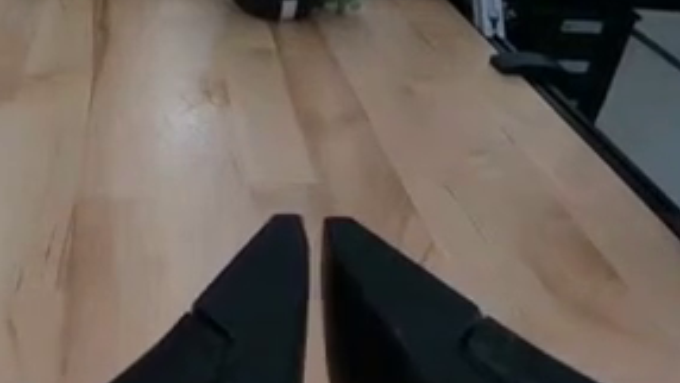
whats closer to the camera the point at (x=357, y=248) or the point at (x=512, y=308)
The point at (x=357, y=248).
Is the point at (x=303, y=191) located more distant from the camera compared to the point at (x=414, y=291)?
Yes.
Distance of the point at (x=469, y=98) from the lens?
Approximately 598 millimetres.
